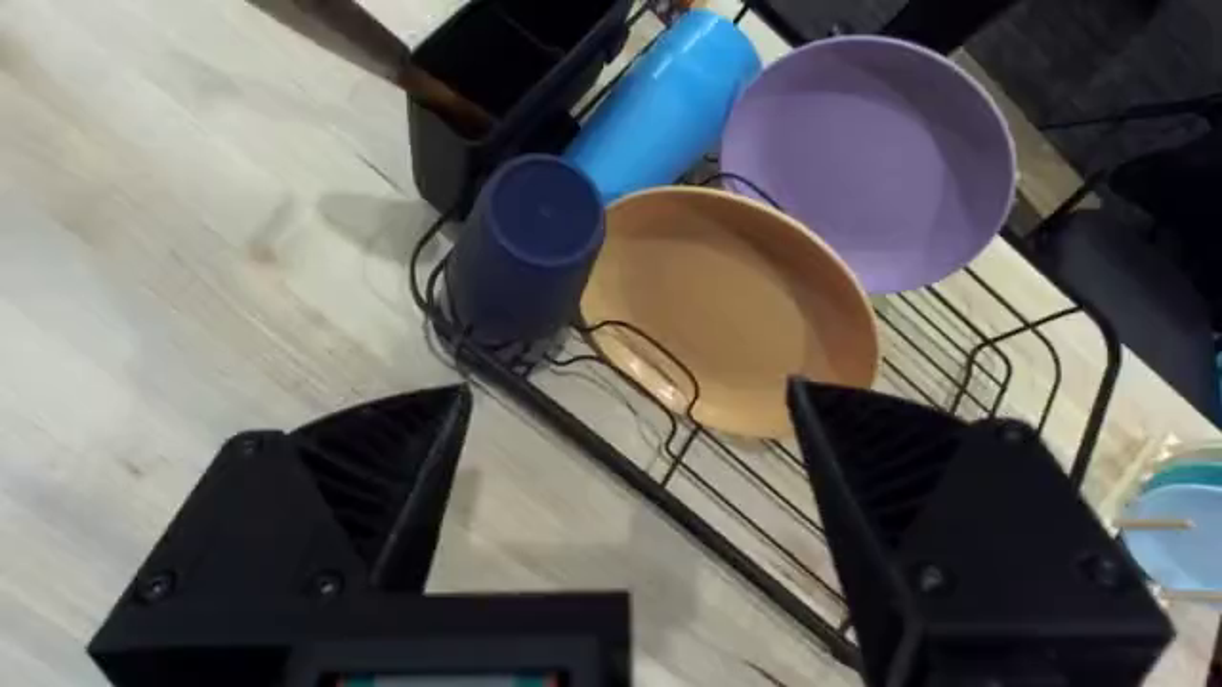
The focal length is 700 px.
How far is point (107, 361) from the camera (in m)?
0.364
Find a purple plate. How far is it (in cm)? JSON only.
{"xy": [869, 132], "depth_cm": 42.8}
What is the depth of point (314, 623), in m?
0.105
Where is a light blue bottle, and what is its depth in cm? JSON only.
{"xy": [657, 96], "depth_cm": 41.5}
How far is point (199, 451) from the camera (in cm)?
36.8
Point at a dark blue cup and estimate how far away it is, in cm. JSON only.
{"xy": [526, 241], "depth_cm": 28.6}
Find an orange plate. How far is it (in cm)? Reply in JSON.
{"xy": [736, 304], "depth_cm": 38.6}
